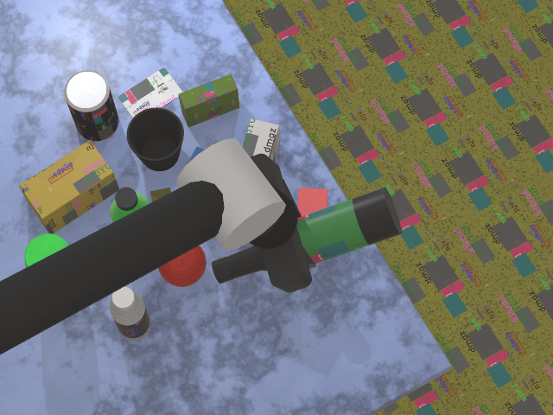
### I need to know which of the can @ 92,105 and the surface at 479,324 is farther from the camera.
the surface at 479,324

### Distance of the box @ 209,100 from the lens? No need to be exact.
2.2 m

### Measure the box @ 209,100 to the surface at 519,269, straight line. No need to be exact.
1.2 m

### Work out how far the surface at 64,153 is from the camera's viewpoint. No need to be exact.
2.2 m

